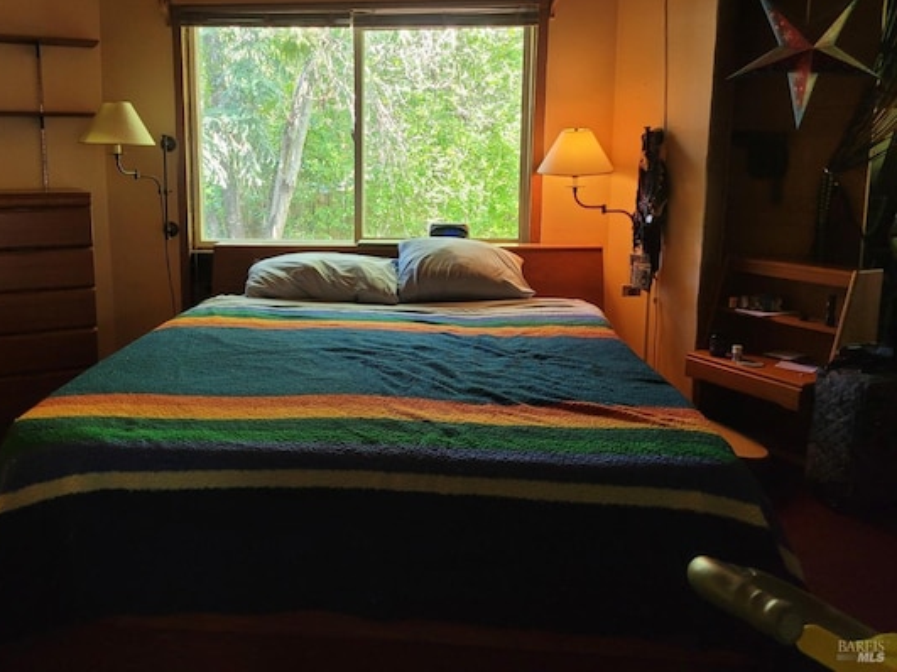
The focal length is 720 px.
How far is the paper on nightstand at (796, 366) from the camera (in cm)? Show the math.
Opposite edges: (776, 363), (817, 370)
Real span ≈ 15.8 cm
Span in the image = √((817 - 776)² + (370 - 363)²) = 42 px
Depth = focal length × real span / span in the image = 720 × 15.8 / 42 = 270.9 cm
